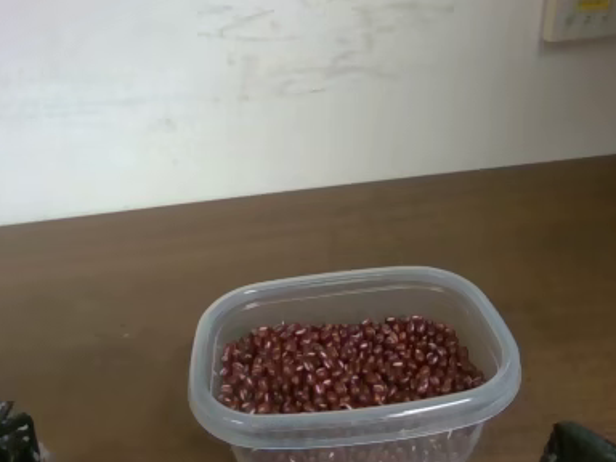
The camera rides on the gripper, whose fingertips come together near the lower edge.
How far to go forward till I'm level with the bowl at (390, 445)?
112 mm

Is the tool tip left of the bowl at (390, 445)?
Yes

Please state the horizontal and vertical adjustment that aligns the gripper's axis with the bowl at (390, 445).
Right by 44 mm, down by 111 mm

